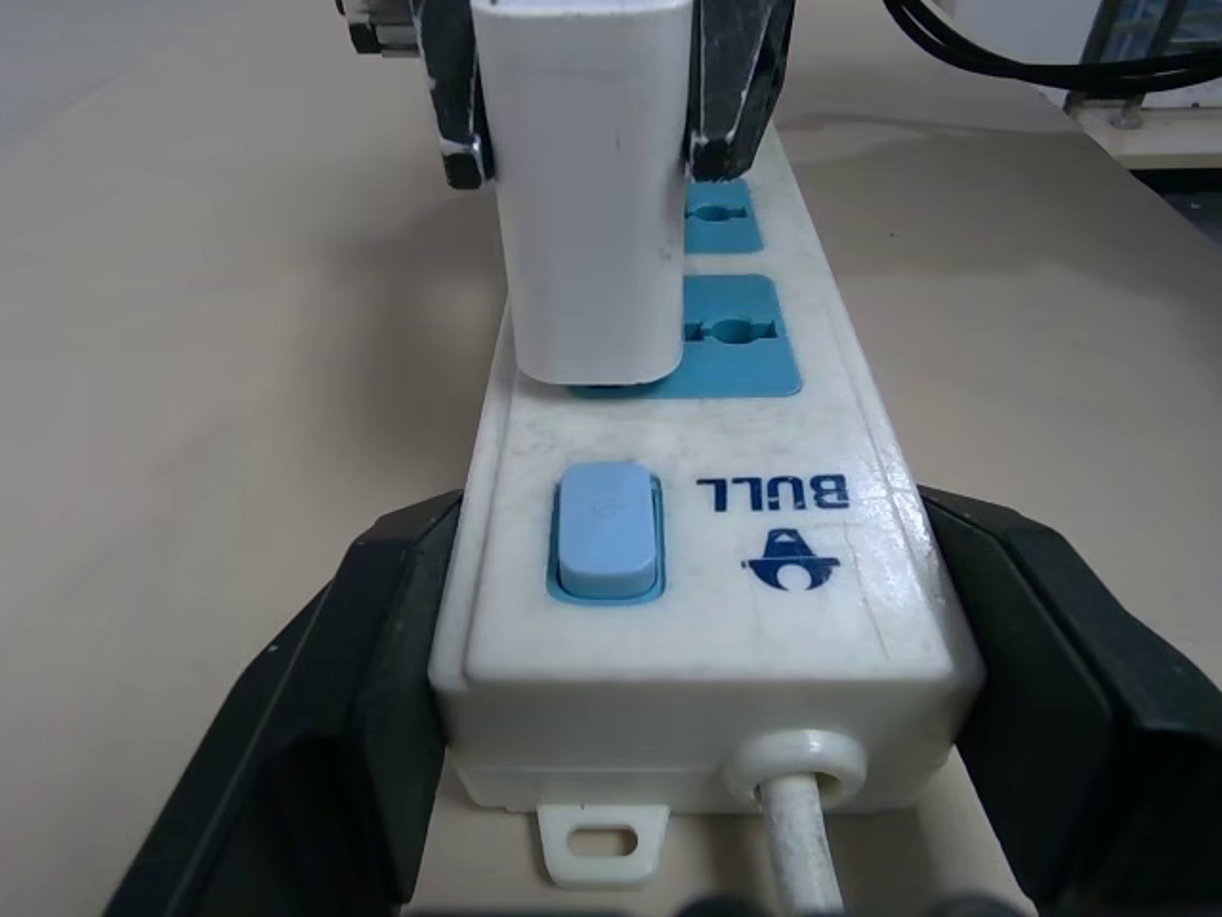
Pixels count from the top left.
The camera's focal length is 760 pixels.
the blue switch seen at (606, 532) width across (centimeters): 1.1
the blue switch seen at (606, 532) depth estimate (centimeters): 8.3
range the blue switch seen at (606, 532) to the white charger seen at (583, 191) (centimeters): 3.8
